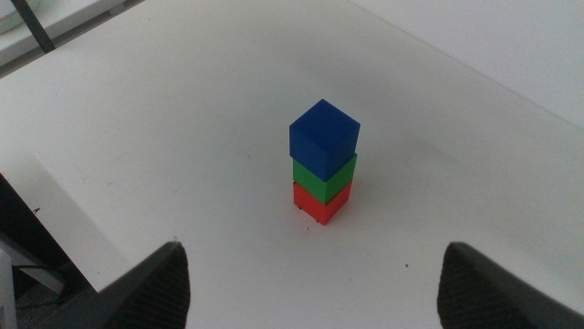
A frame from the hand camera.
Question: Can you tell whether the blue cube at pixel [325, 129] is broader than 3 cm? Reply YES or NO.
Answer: YES

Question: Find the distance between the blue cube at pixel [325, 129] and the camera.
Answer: 39.3 cm

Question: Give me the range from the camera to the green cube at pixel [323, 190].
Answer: 43.5 cm

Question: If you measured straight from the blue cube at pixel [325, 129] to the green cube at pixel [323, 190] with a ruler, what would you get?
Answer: 7.4 cm

